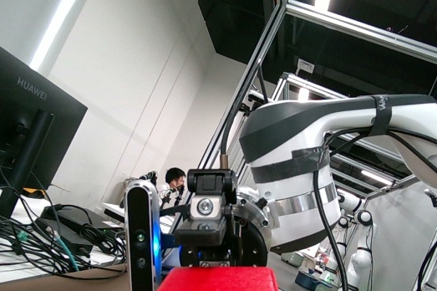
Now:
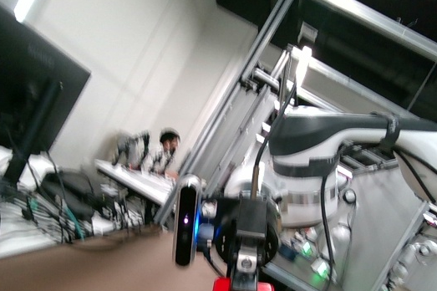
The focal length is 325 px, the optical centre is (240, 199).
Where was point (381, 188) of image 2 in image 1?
[397, 207]
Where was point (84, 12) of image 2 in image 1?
[91, 68]
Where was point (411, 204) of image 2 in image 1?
[432, 218]
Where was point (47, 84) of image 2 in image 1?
[37, 115]
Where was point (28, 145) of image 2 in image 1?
[20, 178]
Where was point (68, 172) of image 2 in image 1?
[67, 207]
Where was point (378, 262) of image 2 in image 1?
[404, 283]
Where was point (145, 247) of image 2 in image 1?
hidden
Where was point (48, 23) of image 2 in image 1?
[57, 81]
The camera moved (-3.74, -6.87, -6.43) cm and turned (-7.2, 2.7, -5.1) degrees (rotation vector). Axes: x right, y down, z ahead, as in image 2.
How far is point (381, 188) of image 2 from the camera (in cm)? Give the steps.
Same point in image 1: (397, 207)
Lens distortion: small
Corrected for the turn = (397, 207) rotated by (7.2, -2.7, 5.1) degrees = (379, 179)
Shift in y = 179 - 188 = -9 px, too small to triangulate
Estimated depth ≈ 268.3 cm
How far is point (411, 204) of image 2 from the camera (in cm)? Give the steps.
Same point in image 1: (432, 218)
Lens distortion: small
Corrected for the turn = (432, 218) rotated by (7.2, -2.7, 5.1) degrees = (411, 193)
Shift in y = 193 - 204 = -11 px
Pixels from centre = 193 - 199 = -6 px
Depth = (focal length * move down - pixels from centre * move ahead) / shift = (325 * (-6.87) - (-6) * (-6.43)) / (-11) = (-2232.75 - 38.58) / (-11) = -2271.33 / (-11) = 206.5 cm
